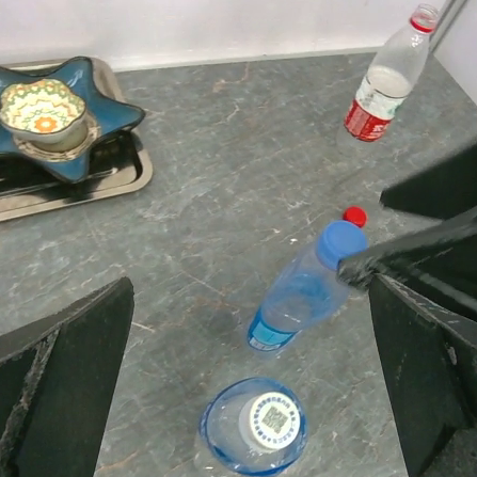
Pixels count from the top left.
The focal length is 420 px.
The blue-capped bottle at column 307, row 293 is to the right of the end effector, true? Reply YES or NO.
YES
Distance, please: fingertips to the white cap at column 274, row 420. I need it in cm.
about 11.3 centimeters
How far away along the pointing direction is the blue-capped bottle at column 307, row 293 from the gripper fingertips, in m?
about 0.089 meters
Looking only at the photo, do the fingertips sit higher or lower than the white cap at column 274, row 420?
higher
